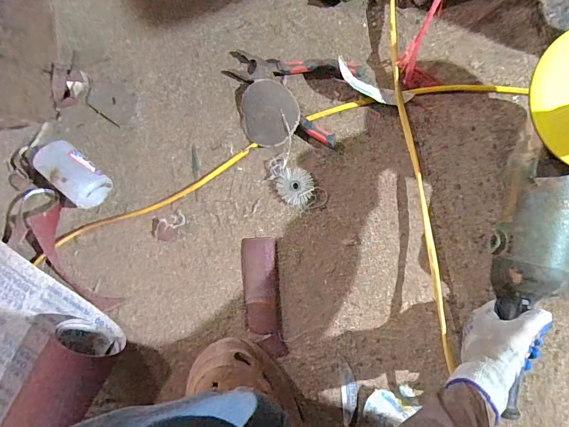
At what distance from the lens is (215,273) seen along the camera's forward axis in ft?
1.75

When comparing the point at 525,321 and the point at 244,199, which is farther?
the point at 244,199

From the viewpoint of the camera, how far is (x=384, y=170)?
0.50m

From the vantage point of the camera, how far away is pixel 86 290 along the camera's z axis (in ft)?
1.81

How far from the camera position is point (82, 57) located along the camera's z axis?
567mm

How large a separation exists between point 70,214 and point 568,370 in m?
0.72

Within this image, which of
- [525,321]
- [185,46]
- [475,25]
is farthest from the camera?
[185,46]

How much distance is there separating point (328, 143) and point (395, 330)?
265 millimetres

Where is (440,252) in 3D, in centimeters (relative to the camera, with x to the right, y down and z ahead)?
(21.1, 5.2, 48.6)

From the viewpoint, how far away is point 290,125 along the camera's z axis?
49.6 cm

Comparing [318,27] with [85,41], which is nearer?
[318,27]

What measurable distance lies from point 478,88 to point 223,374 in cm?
48.3

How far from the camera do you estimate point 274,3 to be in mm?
515

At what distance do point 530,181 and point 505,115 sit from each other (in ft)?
0.40

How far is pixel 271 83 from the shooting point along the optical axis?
0.50 m

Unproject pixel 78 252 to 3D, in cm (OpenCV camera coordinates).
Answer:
(-28.5, 5.5, 55.5)

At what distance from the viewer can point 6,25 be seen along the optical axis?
19.63 inches

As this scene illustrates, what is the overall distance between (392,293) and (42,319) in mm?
479

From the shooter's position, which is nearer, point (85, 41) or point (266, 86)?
point (266, 86)

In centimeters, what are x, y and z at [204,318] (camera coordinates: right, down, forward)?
(-10.8, 14.6, 53.2)

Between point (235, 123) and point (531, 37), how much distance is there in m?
0.41

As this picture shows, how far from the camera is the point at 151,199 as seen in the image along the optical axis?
0.55 m

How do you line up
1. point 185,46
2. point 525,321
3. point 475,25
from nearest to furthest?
point 525,321 < point 475,25 < point 185,46
